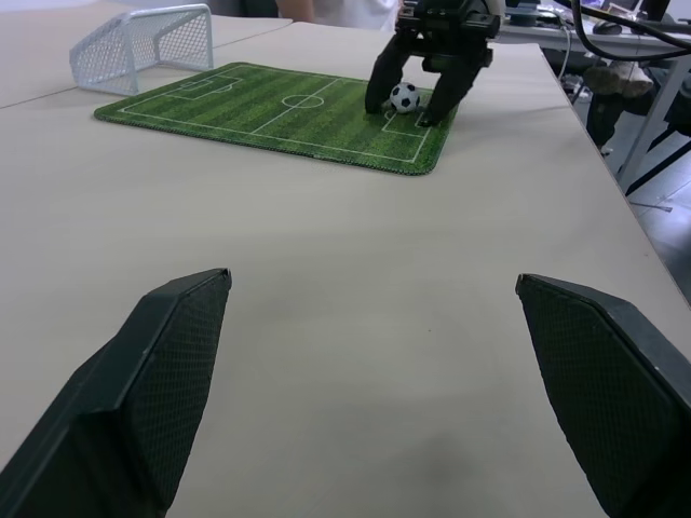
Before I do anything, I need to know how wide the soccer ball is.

0.9in

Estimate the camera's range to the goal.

14.6in

